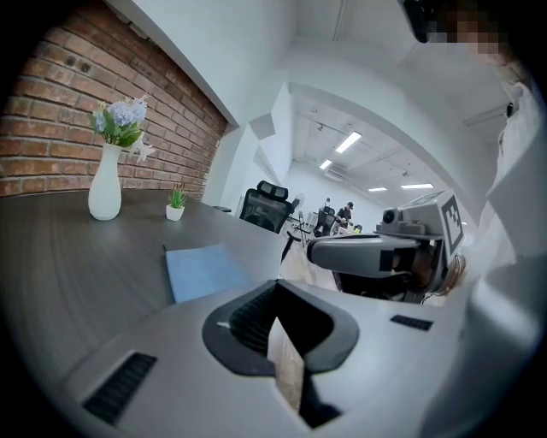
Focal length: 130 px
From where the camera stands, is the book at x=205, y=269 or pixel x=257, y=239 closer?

book at x=205, y=269

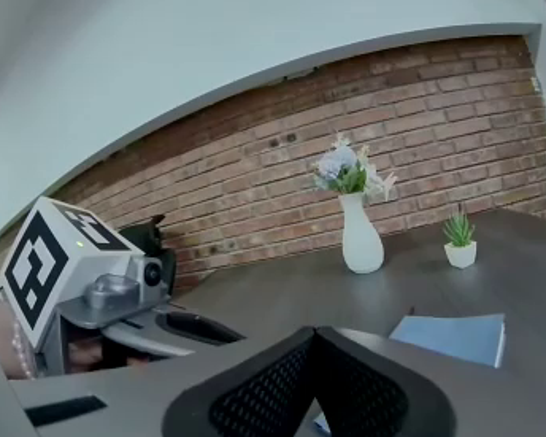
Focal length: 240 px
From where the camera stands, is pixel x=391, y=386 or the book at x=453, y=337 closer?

pixel x=391, y=386

